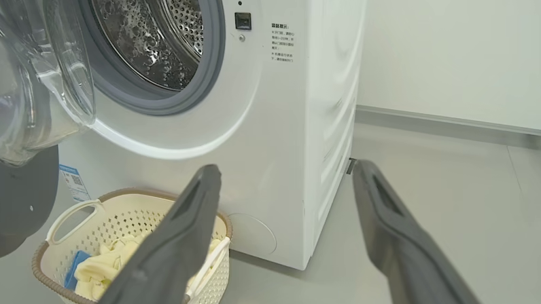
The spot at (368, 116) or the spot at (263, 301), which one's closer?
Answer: The spot at (263, 301), I think.
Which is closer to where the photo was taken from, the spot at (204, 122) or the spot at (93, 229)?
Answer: The closer one is the spot at (204, 122).
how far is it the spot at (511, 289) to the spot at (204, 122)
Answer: I'd say 61.2 centimeters.
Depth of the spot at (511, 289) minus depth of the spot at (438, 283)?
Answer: That's about 51.9 centimeters.
